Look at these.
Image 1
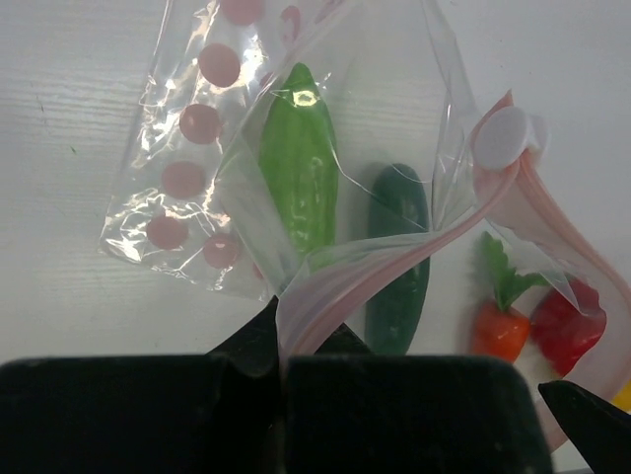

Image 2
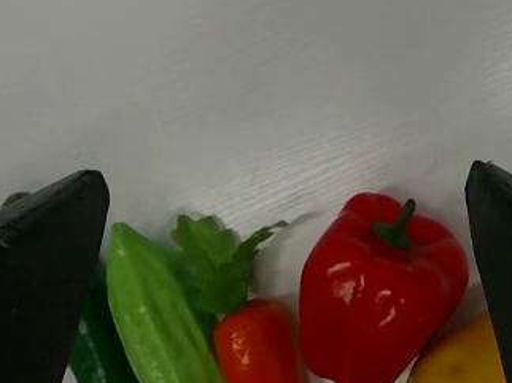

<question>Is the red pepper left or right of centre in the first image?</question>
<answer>Right</answer>
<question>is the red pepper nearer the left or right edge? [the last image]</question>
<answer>Right</answer>
